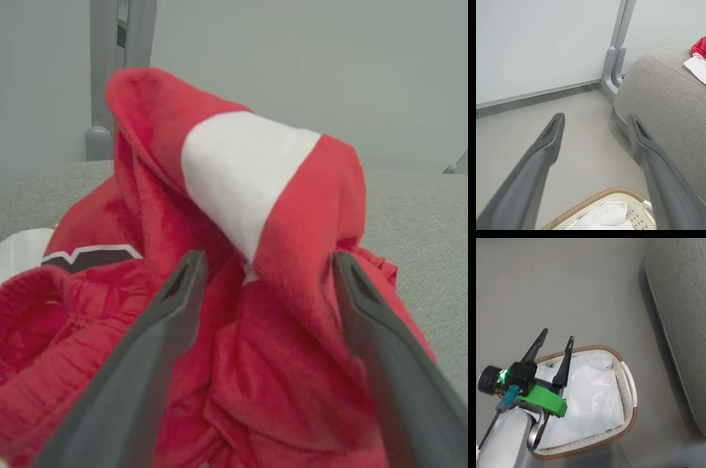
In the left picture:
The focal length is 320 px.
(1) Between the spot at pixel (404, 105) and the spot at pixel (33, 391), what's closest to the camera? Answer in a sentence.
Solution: Between the spot at pixel (404, 105) and the spot at pixel (33, 391), the lens is nearest to the spot at pixel (33, 391).
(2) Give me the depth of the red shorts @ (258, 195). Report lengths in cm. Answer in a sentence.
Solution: The red shorts @ (258, 195) appear at a camera distance of 10.4 cm.
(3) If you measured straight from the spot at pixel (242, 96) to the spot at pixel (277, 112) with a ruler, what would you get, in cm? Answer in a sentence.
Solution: The real-world distance between the spot at pixel (242, 96) and the spot at pixel (277, 112) is approximately 8.1 cm.
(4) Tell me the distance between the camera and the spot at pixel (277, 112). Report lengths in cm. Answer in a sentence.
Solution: Seen from the camera, the spot at pixel (277, 112) lies at a depth of 60.2 cm.
